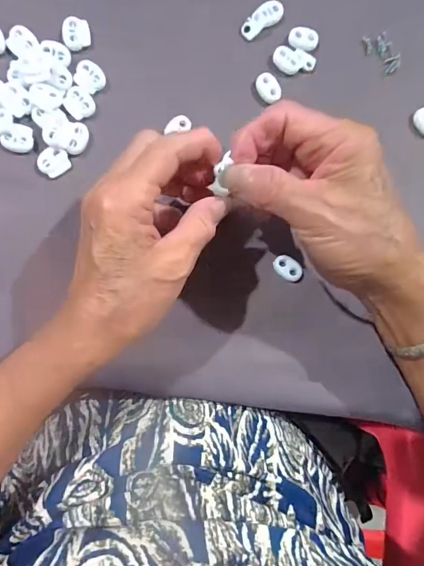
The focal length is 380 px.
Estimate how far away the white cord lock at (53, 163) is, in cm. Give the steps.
Edge pixels: (36, 163), (71, 163)
True size ≈ 2.5 cm
Size in the image = 71 - 36 = 35 px
Distance from the camera = focal length × true size / size in the image = 380 × 2.5 / 35 = 27.1 cm
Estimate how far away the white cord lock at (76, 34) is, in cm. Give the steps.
Edge pixels: (75, 16), (75, 52)
True size ≈ 2.6 cm
Size in the image = 52 - 16 = 36 px
Distance from the camera = focal length × true size / size in the image = 380 × 2.6 / 36 = 27.4 cm
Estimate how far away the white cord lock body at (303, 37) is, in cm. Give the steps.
Edge pixels: (287, 39), (318, 39)
True size ≈ 2.4 cm
Size in the image = 318 - 287 = 31 px
Distance from the camera = focal length × true size / size in the image = 380 × 2.4 / 31 = 29.4 cm
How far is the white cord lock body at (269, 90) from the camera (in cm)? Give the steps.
Edge pixels: (260, 74), (275, 102)
True size ≈ 2.4 cm
Size in the image = √((275 - 260)² + (102 - 74)²) = 32 px
Distance from the camera = focal length × true size / size in the image = 380 × 2.4 / 32 = 28.5 cm
